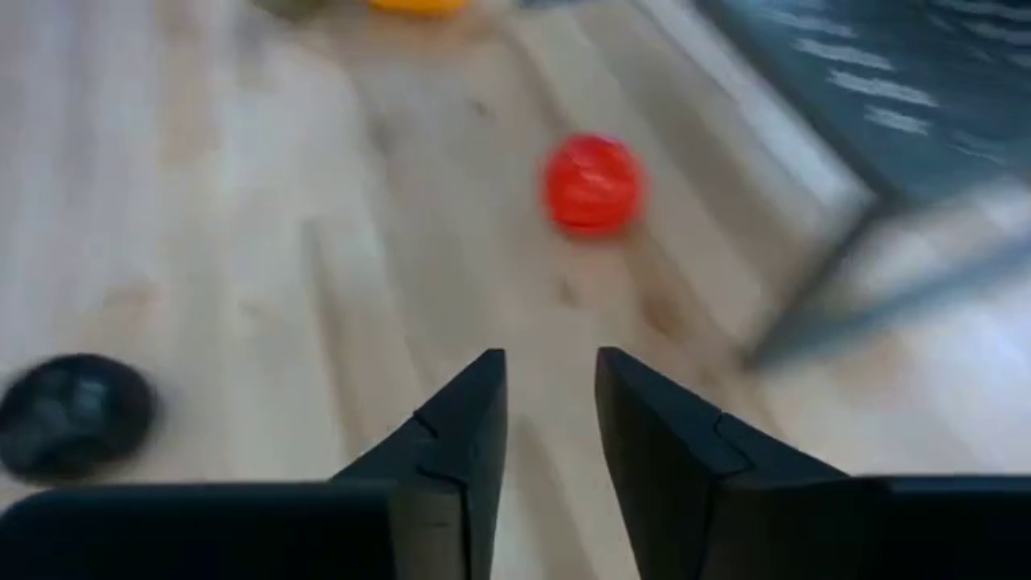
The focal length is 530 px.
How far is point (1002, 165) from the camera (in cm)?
12.7
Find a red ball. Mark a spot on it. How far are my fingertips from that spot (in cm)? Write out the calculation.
Where the fingertips would meet: pixel (562, 377), depth ~ 10.9 cm
Red ball: pixel (592, 171), depth ~ 26.1 cm
Ahead = object depth - fingertip depth = 26.1 - 10.9 = 15.2 cm
Right of the fingertips ~ 2.9 cm
Down from the fingertips ~ -7.6 cm
Total distance = sqrt(ahead**2 + right**2 + down**2) = sqrt(15.2**2 + 2.9**2 + (-7.6)**2) = 17.2 cm
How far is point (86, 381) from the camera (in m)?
0.228
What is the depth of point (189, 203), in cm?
32.3
